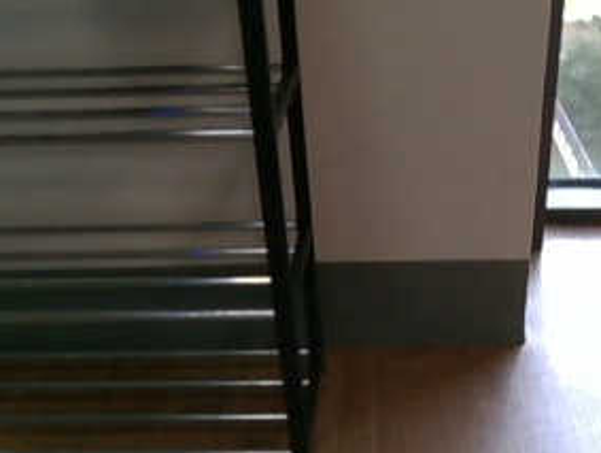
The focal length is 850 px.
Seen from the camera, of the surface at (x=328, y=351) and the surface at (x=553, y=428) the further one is the surface at (x=328, y=351).
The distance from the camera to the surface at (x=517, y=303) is 996 mm.
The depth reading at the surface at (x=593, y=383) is 937 mm.
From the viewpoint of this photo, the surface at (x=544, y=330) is 1051 mm away.
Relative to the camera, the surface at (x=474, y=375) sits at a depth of 966 mm.
